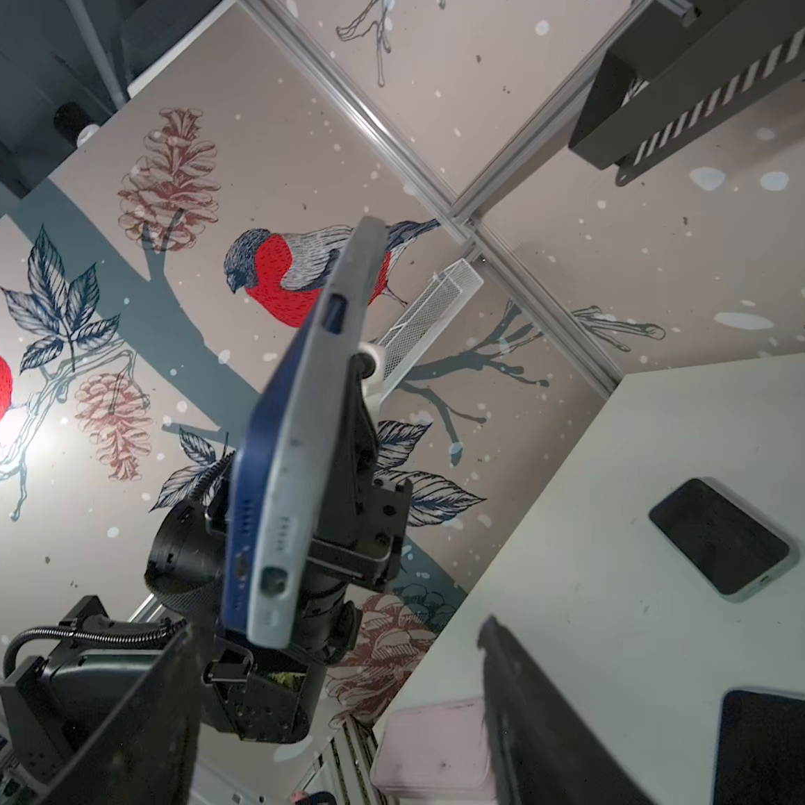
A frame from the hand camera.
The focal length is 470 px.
Prompt: Which side of the photo is the phone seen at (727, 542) on, right or left?
Response: right

Prompt: To move the phone off the picture by the shortest route, should it be slid left or right?
Response: right

